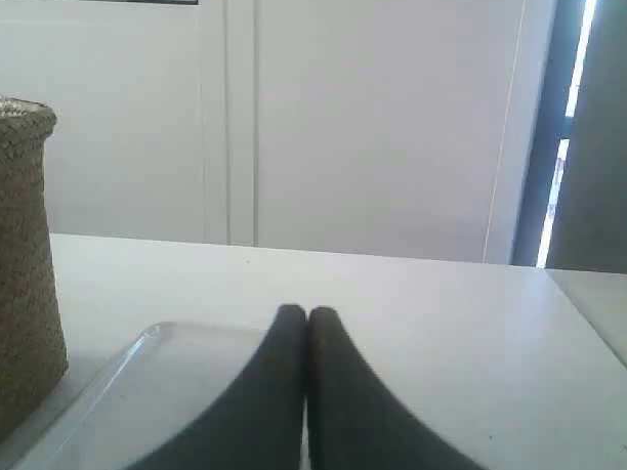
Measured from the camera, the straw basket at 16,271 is 365 mm away.
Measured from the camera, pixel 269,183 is 1035 mm away.
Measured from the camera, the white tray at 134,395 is 458 mm away.
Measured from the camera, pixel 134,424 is 424 mm away.
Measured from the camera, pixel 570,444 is 405 mm away.
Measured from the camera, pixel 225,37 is 931 mm away.
